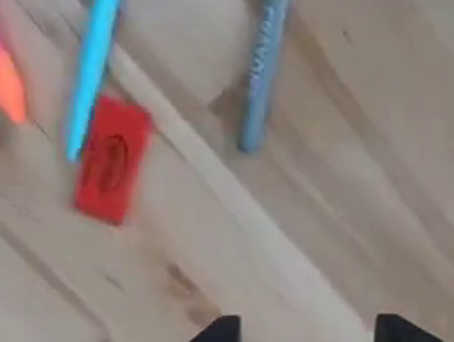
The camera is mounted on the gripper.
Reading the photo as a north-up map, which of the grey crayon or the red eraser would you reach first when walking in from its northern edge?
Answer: the grey crayon
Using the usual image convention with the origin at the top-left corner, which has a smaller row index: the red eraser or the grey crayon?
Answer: the grey crayon
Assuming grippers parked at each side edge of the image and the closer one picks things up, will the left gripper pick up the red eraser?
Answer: yes
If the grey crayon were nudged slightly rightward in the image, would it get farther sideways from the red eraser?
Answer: yes
